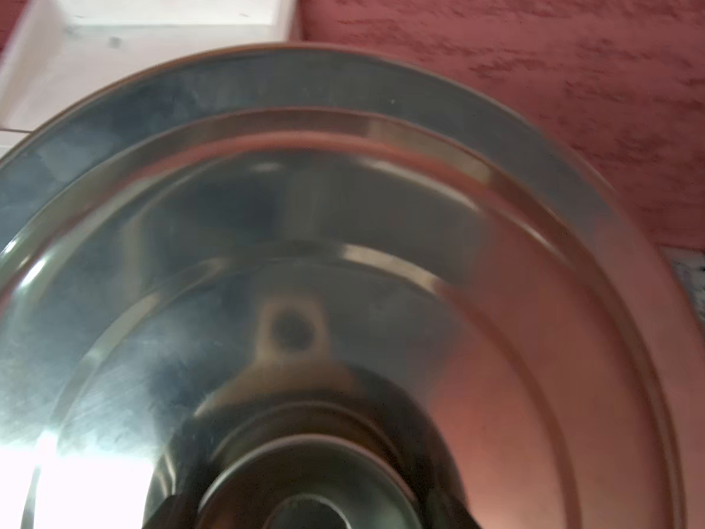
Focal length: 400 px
1. ok so pixel (x=690, y=62) and pixel (x=536, y=153), which one is further away from the camera in this shot
Return JSON.
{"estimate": "pixel (x=690, y=62)"}
2. Please report the distance between the lens and pixel (x=601, y=302). Measure in centimetres. Return JSON.
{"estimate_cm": 12.8}
3. What's the length of the vector from pixel (x=303, y=302) to pixel (x=310, y=55)? Measure in centimetres. Return JSON.
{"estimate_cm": 7.0}
4. For the log: distance between pixel (x=690, y=62) and pixel (x=686, y=495)? Measure in centimetres. Return JSON.
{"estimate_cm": 41.8}
5. What's the depth to pixel (x=303, y=302)? Measure in centimetres. Return JSON.
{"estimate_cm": 11.3}
6. What's the distance from my viewpoint to pixel (x=310, y=55)? Measure in centimetres. Return JSON.
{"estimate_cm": 12.4}
7. How far does the camera sit from pixel (x=129, y=218)? Measure in centimetres. Return JSON.
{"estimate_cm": 11.7}
8. What's the z-distance of pixel (x=686, y=495) from the camera? Measure in centimetres. Return JSON.
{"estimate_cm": 12.2}
